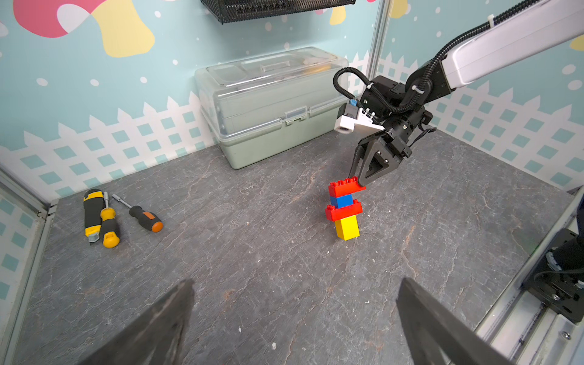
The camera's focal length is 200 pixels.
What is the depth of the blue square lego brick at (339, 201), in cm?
38.1
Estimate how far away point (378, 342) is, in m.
0.308
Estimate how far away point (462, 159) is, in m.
0.584
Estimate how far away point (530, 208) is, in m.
0.460
